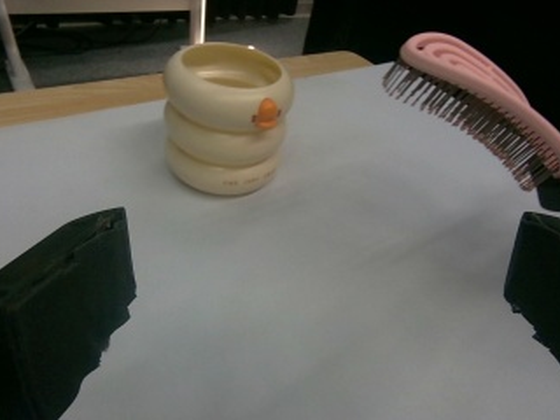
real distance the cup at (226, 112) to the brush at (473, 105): 0.158m
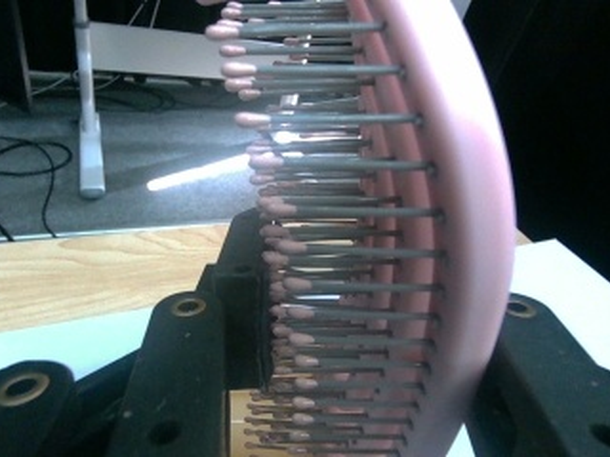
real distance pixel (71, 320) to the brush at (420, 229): 0.269m
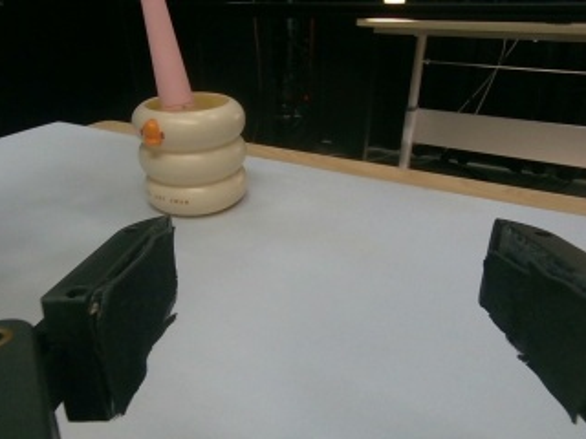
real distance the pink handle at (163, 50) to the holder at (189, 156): 0.097m
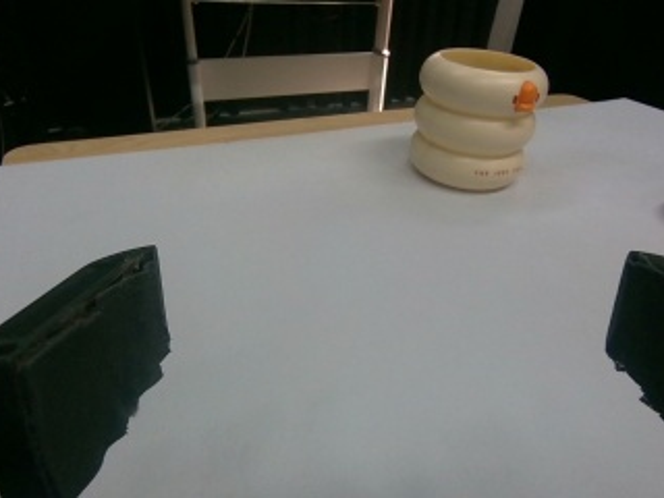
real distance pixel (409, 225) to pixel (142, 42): 1.485m
